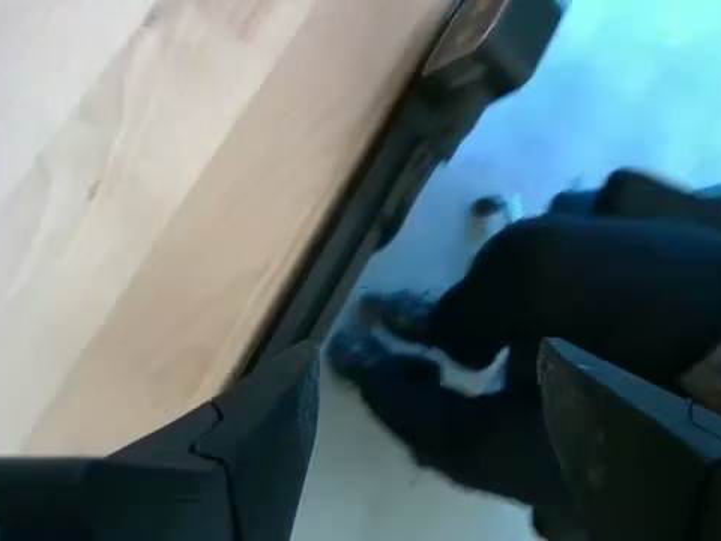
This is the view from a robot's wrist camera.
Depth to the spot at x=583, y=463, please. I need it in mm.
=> 84 mm.
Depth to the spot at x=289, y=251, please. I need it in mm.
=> 213 mm.
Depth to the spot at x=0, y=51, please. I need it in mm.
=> 172 mm.
